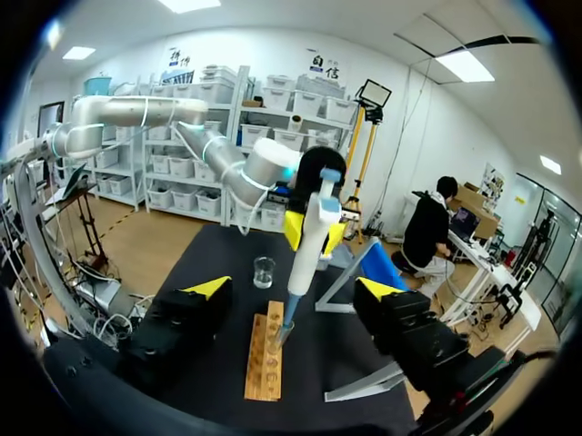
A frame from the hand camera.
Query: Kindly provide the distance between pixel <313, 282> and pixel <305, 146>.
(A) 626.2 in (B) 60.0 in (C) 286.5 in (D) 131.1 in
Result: (B) 60.0 in
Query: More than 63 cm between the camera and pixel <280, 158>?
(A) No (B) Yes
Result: (A) No
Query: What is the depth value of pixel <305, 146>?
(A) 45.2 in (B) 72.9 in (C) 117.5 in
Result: (B) 72.9 in
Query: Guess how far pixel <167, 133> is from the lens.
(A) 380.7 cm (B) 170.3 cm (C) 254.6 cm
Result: (B) 170.3 cm
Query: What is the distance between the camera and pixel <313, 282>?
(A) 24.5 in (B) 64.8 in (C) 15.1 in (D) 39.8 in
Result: (A) 24.5 in
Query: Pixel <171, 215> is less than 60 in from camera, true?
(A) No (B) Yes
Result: (A) No
